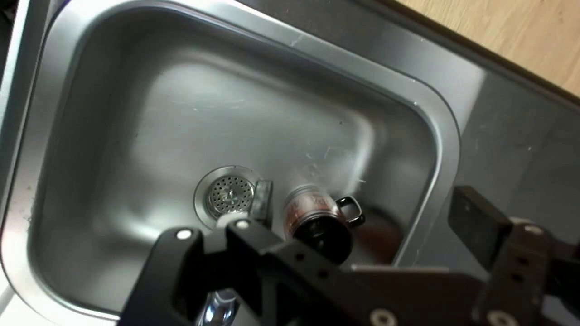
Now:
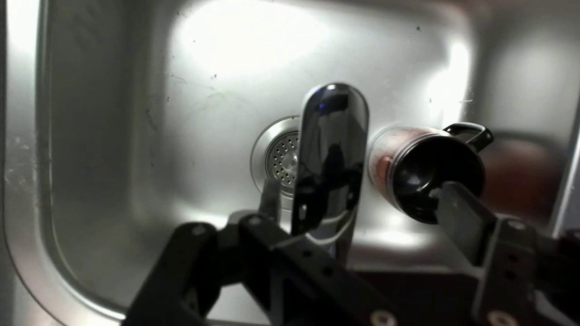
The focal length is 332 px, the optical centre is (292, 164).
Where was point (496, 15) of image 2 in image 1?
[391, 132]
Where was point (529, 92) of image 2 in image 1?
[398, 191]
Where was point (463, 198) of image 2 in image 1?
on the gripper
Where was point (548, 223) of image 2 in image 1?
hidden
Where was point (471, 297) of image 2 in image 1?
on the gripper
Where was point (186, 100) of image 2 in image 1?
[151, 138]
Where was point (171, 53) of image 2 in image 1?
[147, 101]
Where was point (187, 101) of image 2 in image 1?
[153, 139]
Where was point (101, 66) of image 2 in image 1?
[91, 117]
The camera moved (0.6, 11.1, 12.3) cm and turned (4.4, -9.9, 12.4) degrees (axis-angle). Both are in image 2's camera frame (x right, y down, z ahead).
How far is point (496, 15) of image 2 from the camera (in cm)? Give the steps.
In image 1: (391, 132)
Lens distortion: small
Without the rotation = (391, 132) rotated by (-4.4, 9.9, -12.4) degrees = (449, 128)
Disparity in y = 128 - 15 = 113 px
Pixels from centre = 128 - 164 = -36 px
Depth = (focal length * move down - pixels from centre * move ahead) / disparity = (332 * 11.1 - (-36) * 12.3) / 113 = (3685.2 - (-442.8)) / 113 = 4128 / 113 = 36.5 cm
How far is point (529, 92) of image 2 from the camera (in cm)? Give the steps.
In image 1: (398, 191)
Lens distortion: small
Without the rotation = (398, 191) rotated by (-4.4, 9.9, -12.4) degrees = (473, 188)
Disparity in y = 188 - 92 = 96 px
Pixels from centre = 188 - 164 = 24 px
Depth = (focal length * move down - pixels from centre * move ahead) / disparity = (332 * 11.1 - 24 * 12.3) / 96 = (3685.2 - 295.2) / 96 = 3390 / 96 = 35.3 cm
